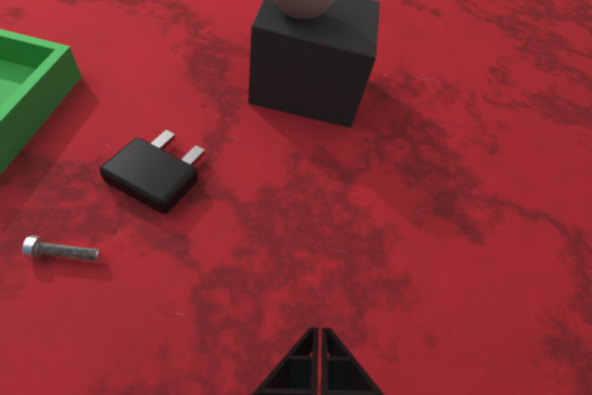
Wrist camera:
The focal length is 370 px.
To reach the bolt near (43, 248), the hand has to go left.
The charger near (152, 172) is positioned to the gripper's left.
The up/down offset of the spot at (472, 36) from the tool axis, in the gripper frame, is 7.3 inches up.
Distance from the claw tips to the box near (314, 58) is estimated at 6.8 inches.
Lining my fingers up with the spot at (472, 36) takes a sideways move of 6.2 inches right.
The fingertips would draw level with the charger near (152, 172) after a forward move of 3.0 inches.
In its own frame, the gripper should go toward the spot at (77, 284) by 4.7 inches left and 0.2 inches up.
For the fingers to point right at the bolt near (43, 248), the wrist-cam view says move up.
